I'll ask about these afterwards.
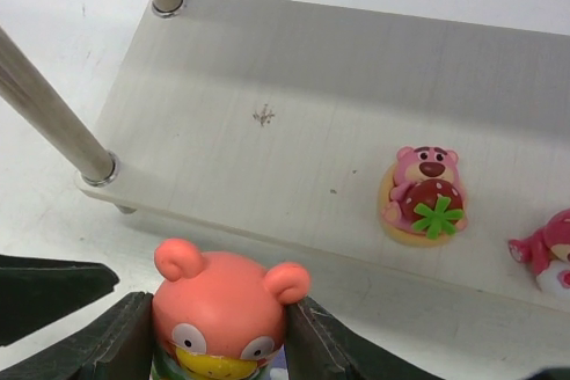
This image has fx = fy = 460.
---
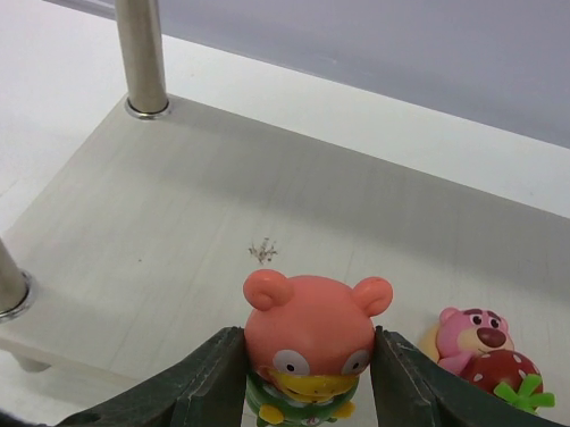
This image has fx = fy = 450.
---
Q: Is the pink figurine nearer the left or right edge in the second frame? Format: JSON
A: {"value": "right"}
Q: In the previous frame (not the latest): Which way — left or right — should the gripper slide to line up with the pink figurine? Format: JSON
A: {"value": "right"}
